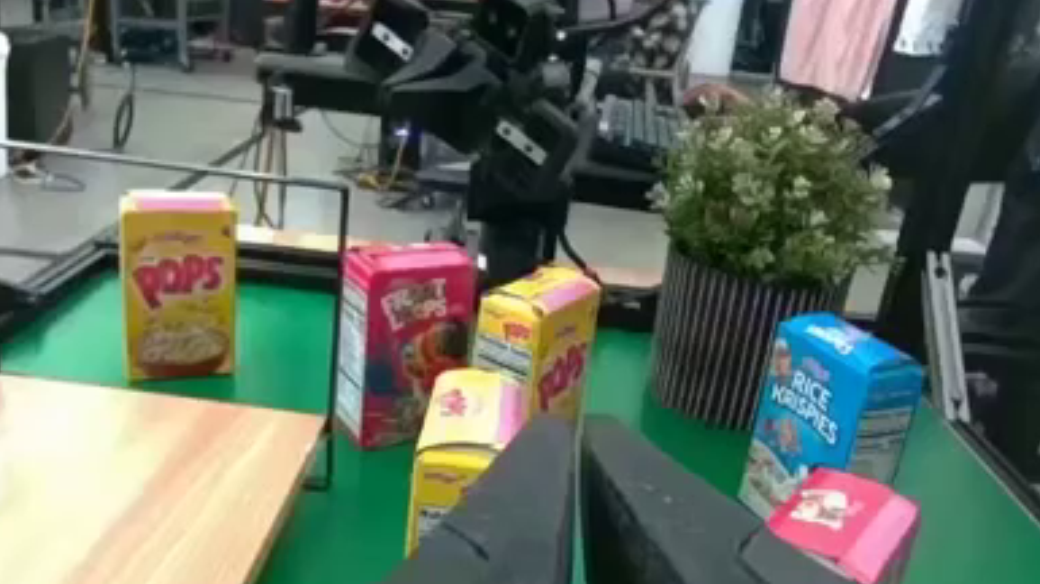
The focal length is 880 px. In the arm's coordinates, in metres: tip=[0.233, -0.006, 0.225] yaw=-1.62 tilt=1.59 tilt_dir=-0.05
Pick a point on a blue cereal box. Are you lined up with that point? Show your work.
Blue cereal box: at (841, 396)
Going straight down, the gripper lands: below the image
Gap right in the image ~ 0.185 m
Gap up in the image ~ 0.322 m
Image right, in the arm's axes = (cos(yaw), sin(yaw)) = (cos(-1.62), sin(-1.62)) = (-0.049, -0.999)
Image up, in the arm's axes = (-sin(yaw), cos(yaw)) = (0.999, -0.049)
Move = gap right * image right + gap up * image up = 0.185 * (-0.049, -0.999) + 0.322 * (0.999, -0.049) = (0.313, -0.201) m
New position = tip + move = (0.233, -0.006) + (0.313, -0.201) = (0.546, -0.207) m
Length of the move = sqrt(0.313**2 + (-0.201)**2) = 0.372 m
Lined up (within 0.02 m)? 0.372 >= 0.02, so no
